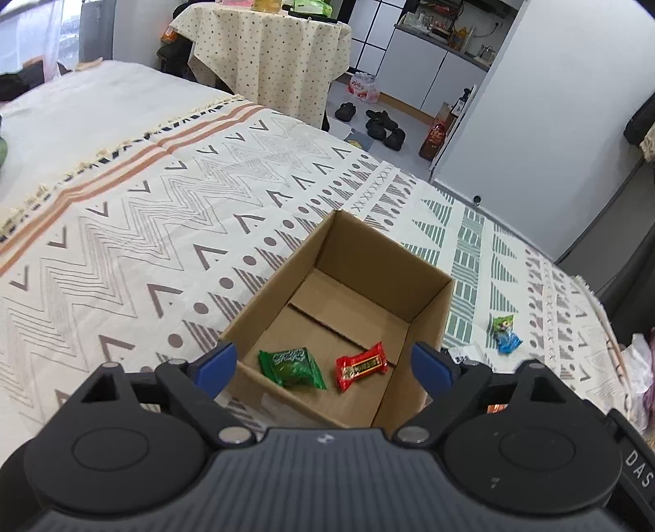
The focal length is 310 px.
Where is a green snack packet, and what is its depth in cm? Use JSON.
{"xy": [292, 365], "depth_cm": 25.5}
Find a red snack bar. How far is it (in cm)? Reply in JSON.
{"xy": [360, 365], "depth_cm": 29.3}
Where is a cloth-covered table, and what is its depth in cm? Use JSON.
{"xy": [269, 53], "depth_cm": 68.1}
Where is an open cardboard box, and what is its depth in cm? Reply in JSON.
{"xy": [380, 245], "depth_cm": 32.2}
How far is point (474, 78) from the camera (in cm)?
191.1
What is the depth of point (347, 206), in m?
0.517
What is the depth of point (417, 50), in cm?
196.0
